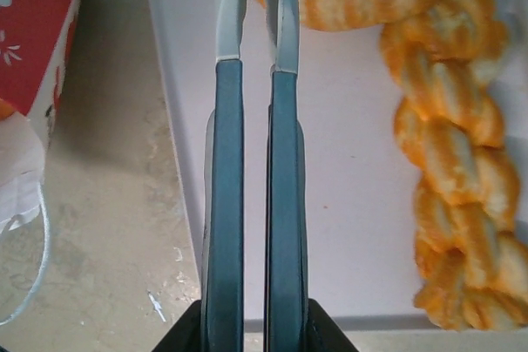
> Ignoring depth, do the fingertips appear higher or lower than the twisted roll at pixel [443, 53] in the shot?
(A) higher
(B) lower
(B)
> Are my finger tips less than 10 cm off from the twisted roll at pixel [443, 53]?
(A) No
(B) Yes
(A)
